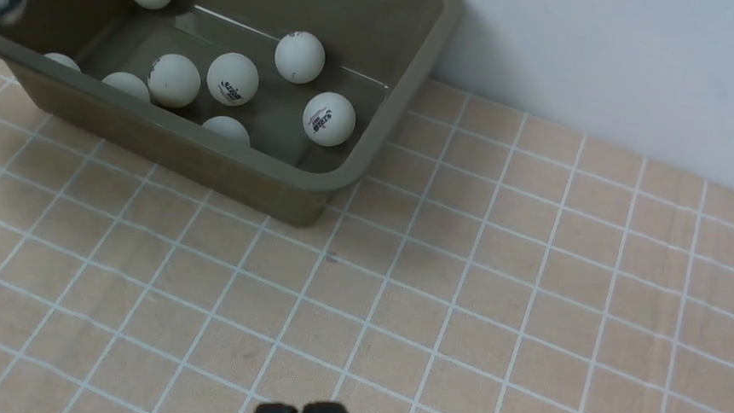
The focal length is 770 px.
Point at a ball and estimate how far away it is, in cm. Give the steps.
Location: (327, 114)
Edges: (329, 92), (329, 146)
Span in pixels = 146 - 92 = 54 px
Real span ≈ 3.9 cm
Distance = focal length · real span / span in pixels = 770 · 3.9 / 54 = 55.6 cm
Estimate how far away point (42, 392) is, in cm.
47.7
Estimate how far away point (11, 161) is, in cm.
57.2
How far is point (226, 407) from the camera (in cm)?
47.8
